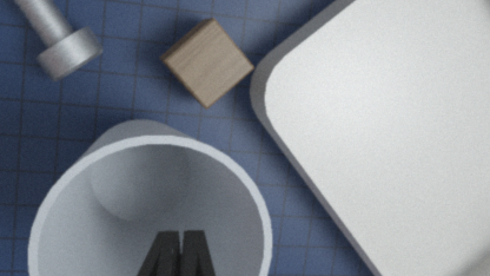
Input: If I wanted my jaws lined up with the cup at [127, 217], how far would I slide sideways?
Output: That's 4.8 cm left.
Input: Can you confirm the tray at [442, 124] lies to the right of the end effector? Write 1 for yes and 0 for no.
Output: 1
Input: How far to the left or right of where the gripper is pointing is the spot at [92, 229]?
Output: Maybe 5.8 cm left.
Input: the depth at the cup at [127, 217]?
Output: The camera is 29.8 cm from the cup at [127, 217].
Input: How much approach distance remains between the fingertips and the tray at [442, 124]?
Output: Approximately 20.3 cm.
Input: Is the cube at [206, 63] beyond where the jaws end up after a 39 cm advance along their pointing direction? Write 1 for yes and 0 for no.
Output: 0
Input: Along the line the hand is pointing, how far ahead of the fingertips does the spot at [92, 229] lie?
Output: 11.8 cm along the approach axis.
